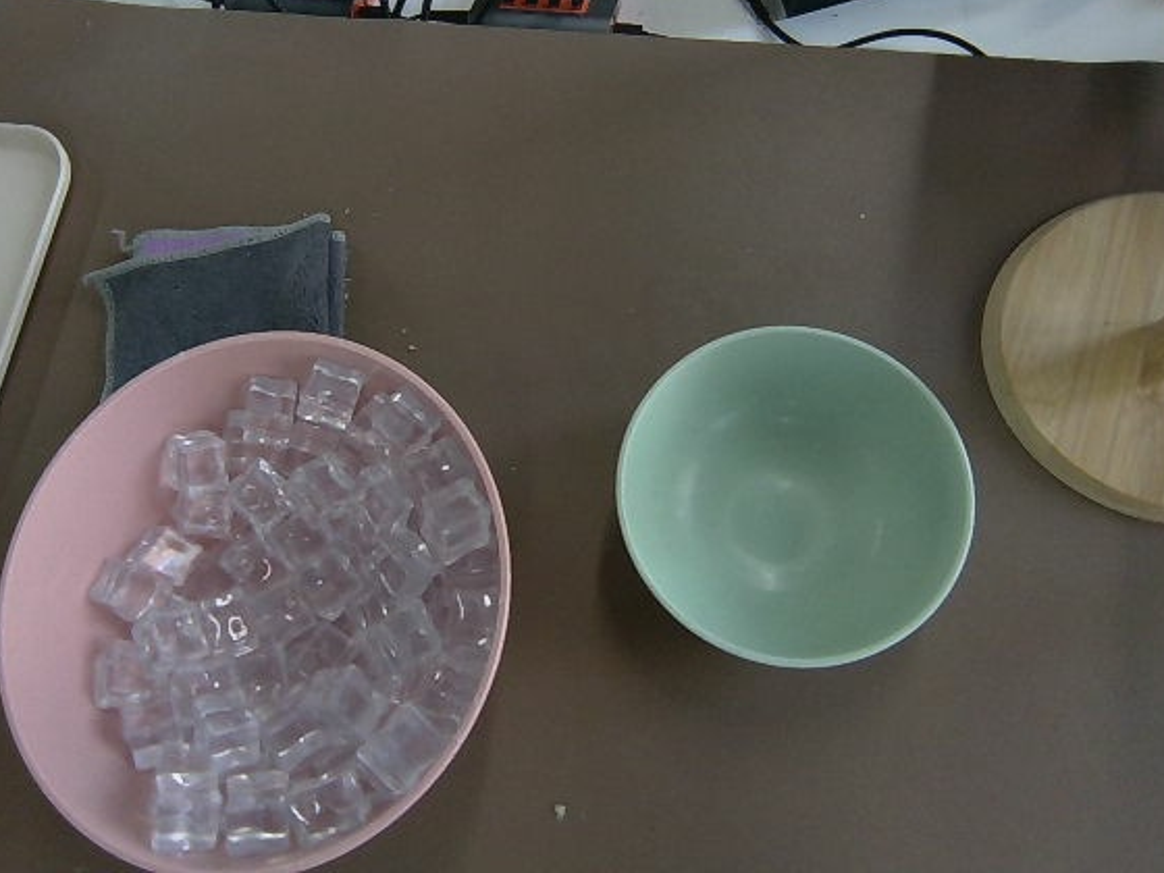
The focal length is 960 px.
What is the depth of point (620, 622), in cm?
42.1
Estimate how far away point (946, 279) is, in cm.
44.7
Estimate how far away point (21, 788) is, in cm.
43.7
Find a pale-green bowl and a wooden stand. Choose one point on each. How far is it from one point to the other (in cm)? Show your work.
Pale-green bowl: pixel (797, 487), depth ≈ 41.8 cm
Wooden stand: pixel (1088, 302), depth ≈ 42.2 cm
Difference across the image ≈ 15.2 cm
Depth difference = 42.2 - 41.8 = 0.4 cm
Distance = sqrt(difference across the image^2 + depth difference^2) = sqrt(15.2^2 + 0.4^2) = 15.2 cm
